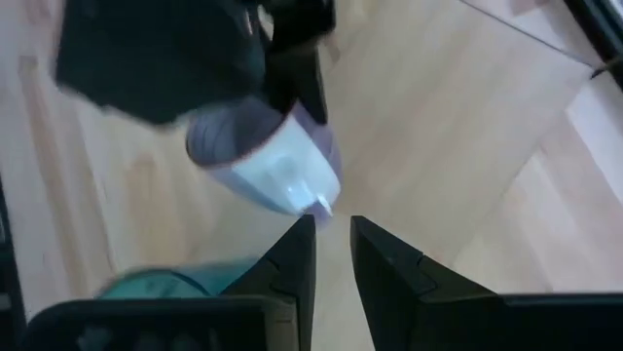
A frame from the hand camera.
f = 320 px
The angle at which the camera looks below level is 76 deg.
